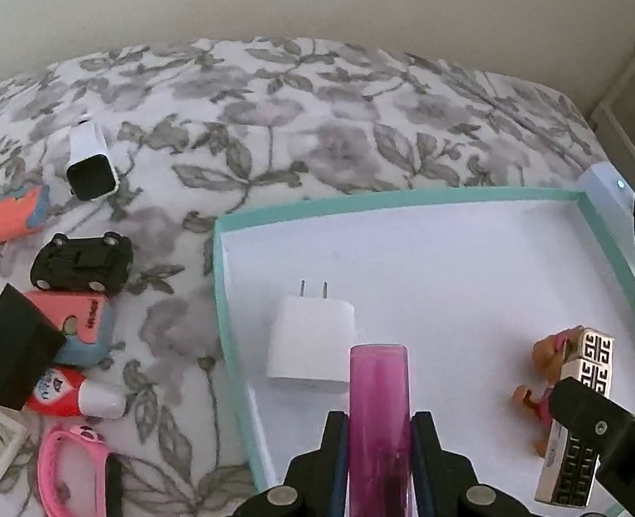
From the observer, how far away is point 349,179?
0.271 metres

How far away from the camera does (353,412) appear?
0.111 meters

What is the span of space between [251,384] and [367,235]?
4.56 inches

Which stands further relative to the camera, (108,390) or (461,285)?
(461,285)

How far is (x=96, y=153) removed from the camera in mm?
213

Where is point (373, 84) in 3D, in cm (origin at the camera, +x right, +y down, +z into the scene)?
(4.8, -17.2, 34.7)

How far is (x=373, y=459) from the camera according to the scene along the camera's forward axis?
0.101 meters

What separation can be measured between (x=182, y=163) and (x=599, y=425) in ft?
0.941

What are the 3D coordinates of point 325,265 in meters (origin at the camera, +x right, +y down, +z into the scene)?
(0.005, 0.004, 0.227)

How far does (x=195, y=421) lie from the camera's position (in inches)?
6.94

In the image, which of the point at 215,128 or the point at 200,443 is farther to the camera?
the point at 215,128

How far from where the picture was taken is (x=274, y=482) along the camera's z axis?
0.158m

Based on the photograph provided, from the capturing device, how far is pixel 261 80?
1.094 ft

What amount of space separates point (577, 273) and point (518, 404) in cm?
13.2

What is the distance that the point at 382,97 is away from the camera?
33.7cm

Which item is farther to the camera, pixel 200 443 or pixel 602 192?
pixel 602 192

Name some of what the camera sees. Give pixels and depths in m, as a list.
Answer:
- tray (619, 270): 0.236 m
- pink-and-blue toy (85, 326): 0.178 m
- smartwatch (92, 167): 0.217 m
- white charger (310, 343): 0.174 m
- pink lighter (379, 446): 0.102 m
- red tube (77, 392): 0.160 m

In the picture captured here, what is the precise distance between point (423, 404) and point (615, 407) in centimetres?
10.8
